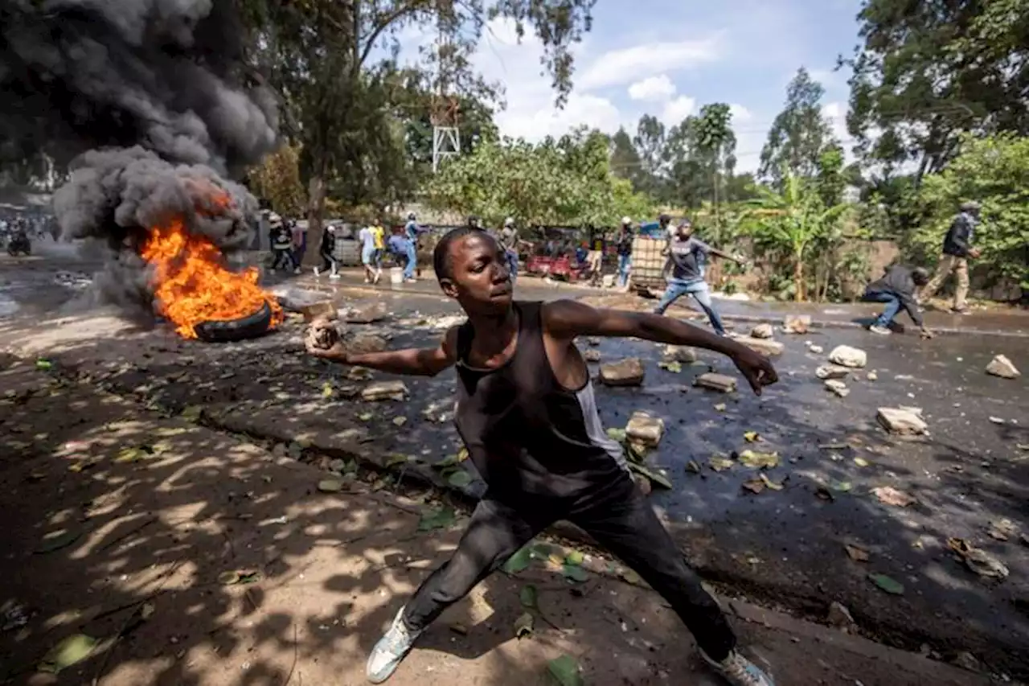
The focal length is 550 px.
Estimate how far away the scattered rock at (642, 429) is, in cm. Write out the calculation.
Edge pixels: (627, 423), (662, 435)
True span ≈ 29.9 cm
Apparent span = sqrt((662 - 627)^2 + (435 - 423)^2) = 37 px
Depth = focal length * true span / apparent span = 550 * 29.9 / 37 = 444.5 cm
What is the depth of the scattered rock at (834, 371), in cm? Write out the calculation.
Edge pixels: (815, 373), (850, 369)
True span ≈ 40.3 cm
Apparent span = sqrt((850 - 815)^2 + (373 - 369)^2) = 35 px
Depth = focal length * true span / apparent span = 550 * 40.3 / 35 = 633.3 cm
